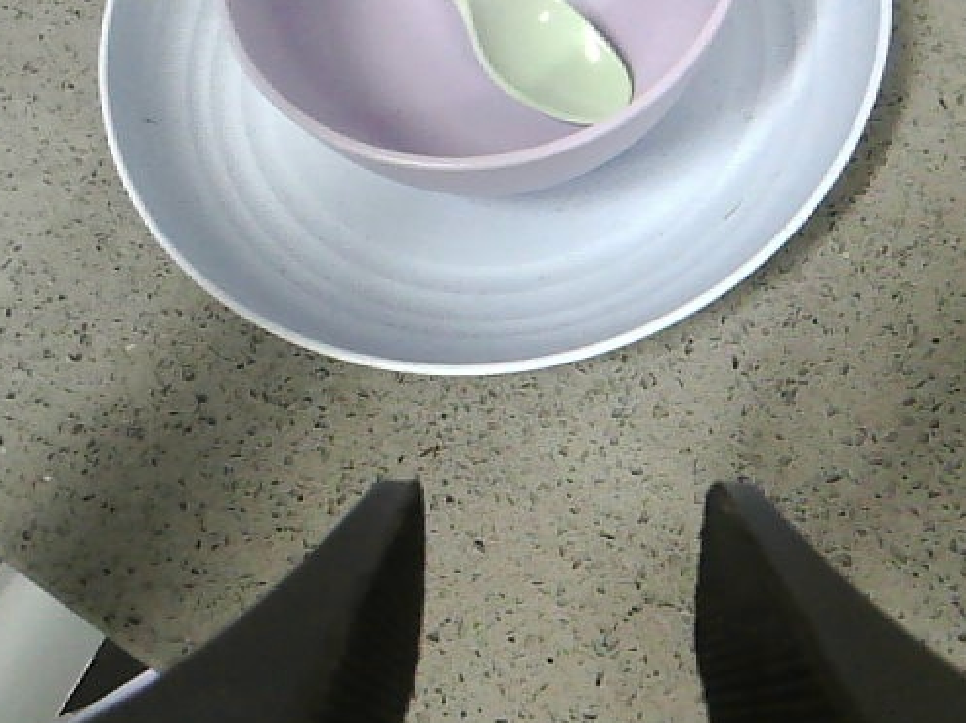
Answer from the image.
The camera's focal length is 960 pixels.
Input: Compared with the jaws, is the lavender bowl at pixel x=354, y=43 on the left or the right?
Output: Left.
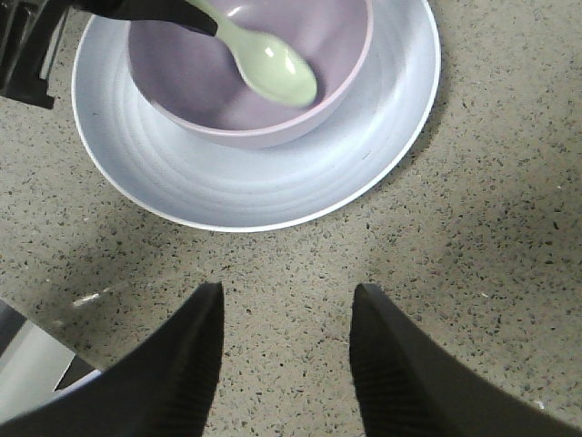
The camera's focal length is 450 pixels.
Input: Compared with the jaws, is the mint-green spoon at pixel x=271, y=67 on the left or the right?
Output: Left.
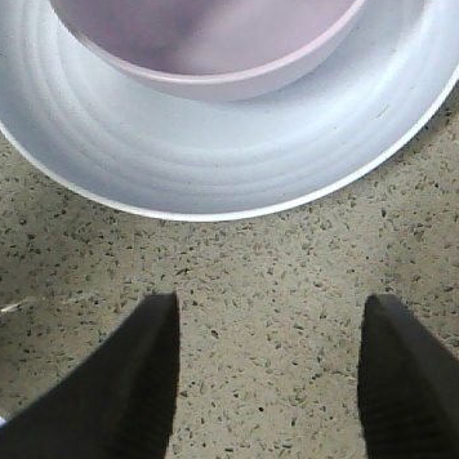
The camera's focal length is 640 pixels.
Input: Compared with the jaws, is the lavender bowl at pixel x=210, y=9 on the left or the right?
Output: Left.
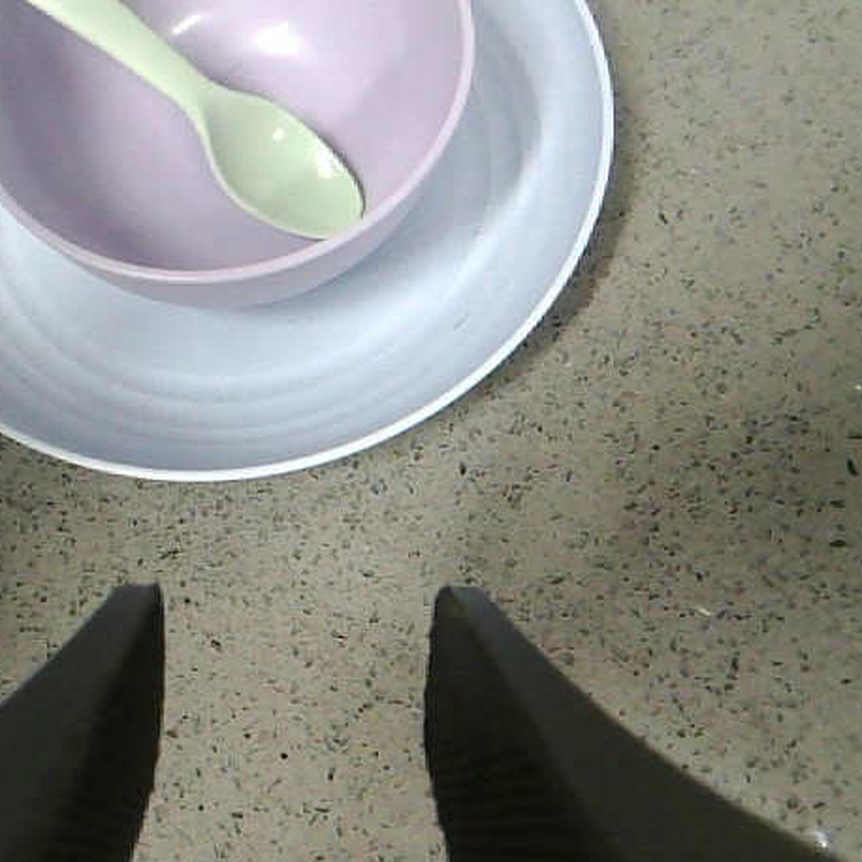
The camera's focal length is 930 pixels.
Input: Compared with the jaws, is the lavender bowl at pixel x=91, y=159 on the left or the right?
Output: Left.
